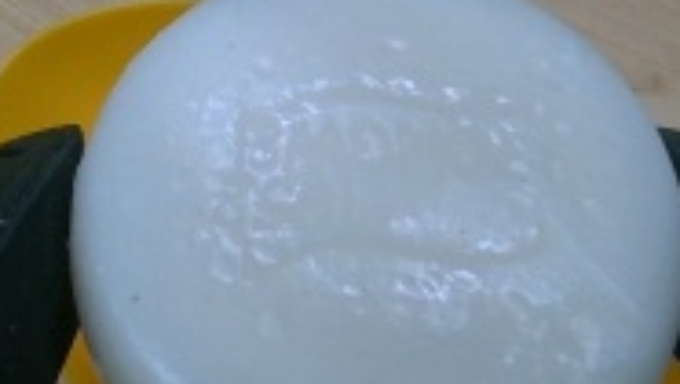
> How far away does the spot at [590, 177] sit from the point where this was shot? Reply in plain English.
8 cm.
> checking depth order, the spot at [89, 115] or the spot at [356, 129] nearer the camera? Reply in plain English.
The spot at [356, 129] is nearer the lens.
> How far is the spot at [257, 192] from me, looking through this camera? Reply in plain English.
8 cm.
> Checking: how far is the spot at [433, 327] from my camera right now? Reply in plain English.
7 cm from the camera.
